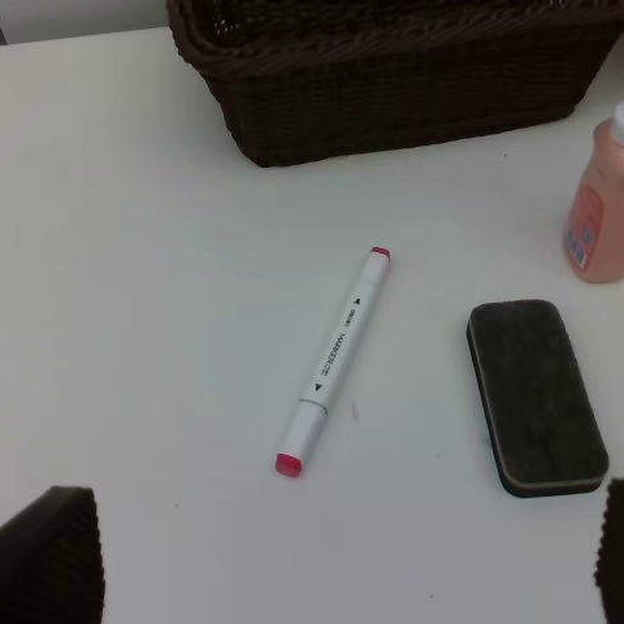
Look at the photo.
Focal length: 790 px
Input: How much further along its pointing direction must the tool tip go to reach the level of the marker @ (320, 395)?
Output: 28.1 centimetres
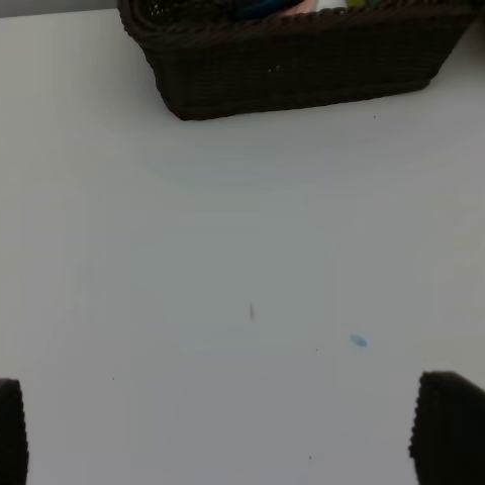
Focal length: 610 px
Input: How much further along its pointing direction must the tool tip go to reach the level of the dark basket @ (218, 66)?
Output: 38.4 centimetres
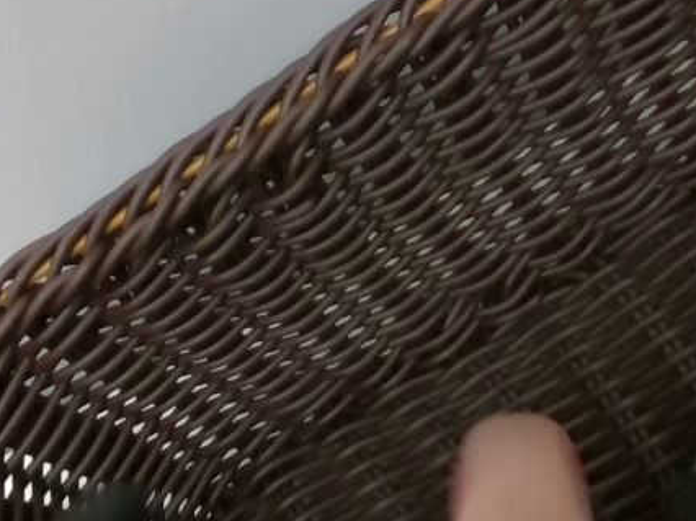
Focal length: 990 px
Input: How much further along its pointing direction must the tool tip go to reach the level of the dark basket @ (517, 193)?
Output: 13.4 centimetres
